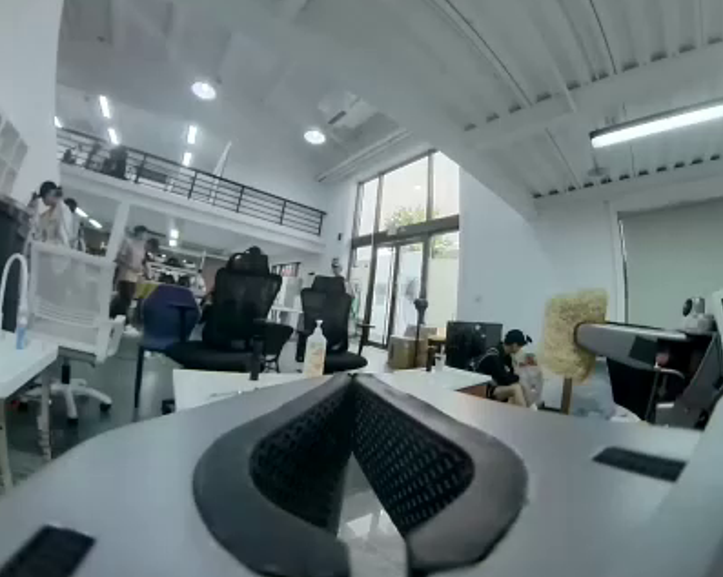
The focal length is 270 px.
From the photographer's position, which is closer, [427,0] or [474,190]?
[427,0]

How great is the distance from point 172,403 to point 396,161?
5957 millimetres

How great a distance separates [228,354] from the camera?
155.1 cm

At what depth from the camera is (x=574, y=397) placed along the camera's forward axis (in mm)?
2672

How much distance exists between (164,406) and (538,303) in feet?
13.177

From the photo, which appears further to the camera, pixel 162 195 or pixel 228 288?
pixel 162 195

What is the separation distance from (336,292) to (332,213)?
4.979 metres

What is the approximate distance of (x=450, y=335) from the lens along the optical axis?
3504 mm

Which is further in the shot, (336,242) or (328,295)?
(336,242)

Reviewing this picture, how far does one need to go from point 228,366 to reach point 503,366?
2.556 meters

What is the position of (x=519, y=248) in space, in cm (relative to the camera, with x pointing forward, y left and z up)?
(358.4, -222.8, 49.8)

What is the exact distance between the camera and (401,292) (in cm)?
543.7

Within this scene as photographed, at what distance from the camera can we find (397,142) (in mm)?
5111

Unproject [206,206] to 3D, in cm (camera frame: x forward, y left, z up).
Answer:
(548.5, 349.1, 175.0)

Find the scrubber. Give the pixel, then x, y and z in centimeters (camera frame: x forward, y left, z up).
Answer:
[570, 332], at (24.7, -20.9, -5.1)

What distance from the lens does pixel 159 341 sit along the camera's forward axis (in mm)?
1642

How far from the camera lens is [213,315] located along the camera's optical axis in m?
1.800

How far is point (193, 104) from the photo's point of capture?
467.6 centimetres
